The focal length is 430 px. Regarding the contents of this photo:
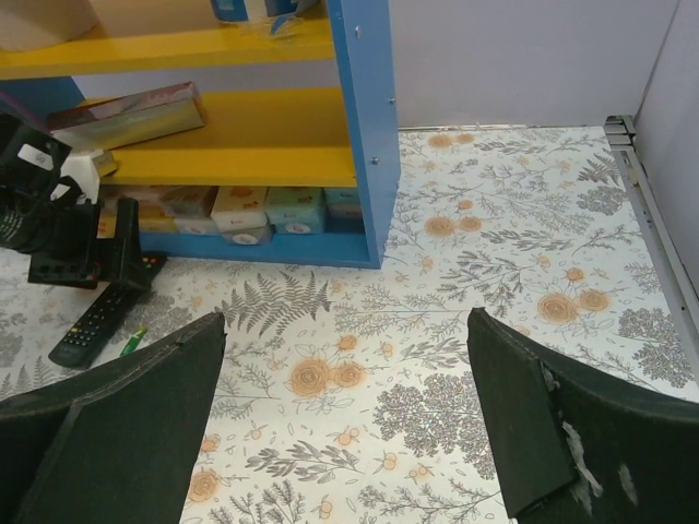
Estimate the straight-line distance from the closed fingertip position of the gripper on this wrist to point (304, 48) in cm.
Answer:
28.4

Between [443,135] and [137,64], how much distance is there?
0.48 meters

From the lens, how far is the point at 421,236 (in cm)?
56.9

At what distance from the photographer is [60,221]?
43.7 centimetres

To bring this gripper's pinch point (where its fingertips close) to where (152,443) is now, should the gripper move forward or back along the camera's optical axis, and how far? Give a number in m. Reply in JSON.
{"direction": "back", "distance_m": 0.054}

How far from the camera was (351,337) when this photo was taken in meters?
0.48

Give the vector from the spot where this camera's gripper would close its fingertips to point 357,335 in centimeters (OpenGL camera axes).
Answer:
(1.0, -5.8, -33.2)

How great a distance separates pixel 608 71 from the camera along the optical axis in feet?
2.10

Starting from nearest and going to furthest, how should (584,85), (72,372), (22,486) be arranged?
(22,486) → (72,372) → (584,85)

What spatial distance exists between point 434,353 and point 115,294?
407 mm

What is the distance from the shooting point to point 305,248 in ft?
1.86

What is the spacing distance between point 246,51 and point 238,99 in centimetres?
24.3

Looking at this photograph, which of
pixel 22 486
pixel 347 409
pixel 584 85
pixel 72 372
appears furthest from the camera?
pixel 584 85

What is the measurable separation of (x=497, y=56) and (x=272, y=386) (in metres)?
0.58

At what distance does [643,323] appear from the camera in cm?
44.1

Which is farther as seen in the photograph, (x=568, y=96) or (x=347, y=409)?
(x=568, y=96)

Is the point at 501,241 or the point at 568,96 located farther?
the point at 568,96

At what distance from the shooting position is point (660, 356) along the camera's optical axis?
0.42m

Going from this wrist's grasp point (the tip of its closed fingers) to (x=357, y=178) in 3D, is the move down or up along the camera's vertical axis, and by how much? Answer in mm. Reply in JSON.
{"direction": "up", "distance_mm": 109}

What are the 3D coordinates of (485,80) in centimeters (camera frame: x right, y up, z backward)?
(21.7, 29.9, -68.4)

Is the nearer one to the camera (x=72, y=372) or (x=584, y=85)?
(x=72, y=372)

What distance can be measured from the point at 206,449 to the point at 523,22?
27.18 inches

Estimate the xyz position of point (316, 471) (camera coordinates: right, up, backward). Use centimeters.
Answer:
(-3.1, -18.8, -39.2)

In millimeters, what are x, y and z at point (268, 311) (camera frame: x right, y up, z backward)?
(-99, -55, -522)

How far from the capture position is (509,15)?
61.2 centimetres

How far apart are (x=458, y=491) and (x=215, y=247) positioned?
423mm

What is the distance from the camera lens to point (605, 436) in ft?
0.23
